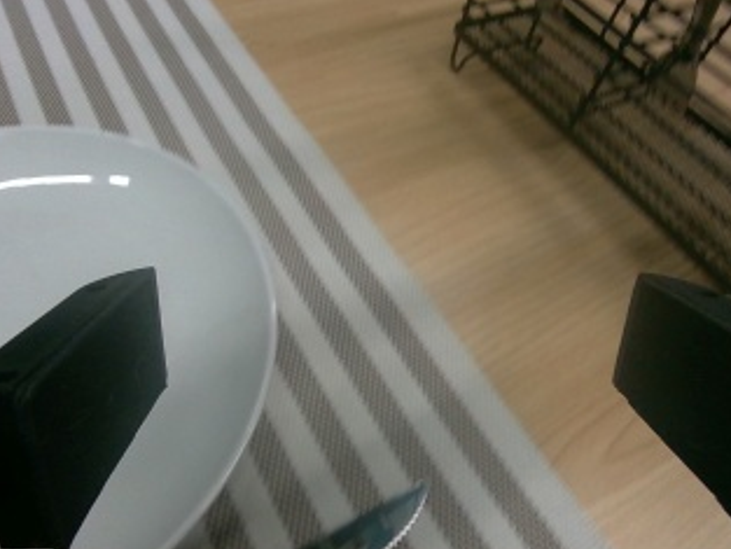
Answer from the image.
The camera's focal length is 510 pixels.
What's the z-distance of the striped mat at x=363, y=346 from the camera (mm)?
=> approximately 205 mm
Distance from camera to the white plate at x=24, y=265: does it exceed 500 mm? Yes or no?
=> no
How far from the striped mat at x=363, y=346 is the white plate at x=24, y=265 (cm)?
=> approximately 14.2 cm
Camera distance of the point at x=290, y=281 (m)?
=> approximately 0.217 m
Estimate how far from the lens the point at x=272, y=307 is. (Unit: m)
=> approximately 0.187 m
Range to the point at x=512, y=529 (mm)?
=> approximately 175 mm
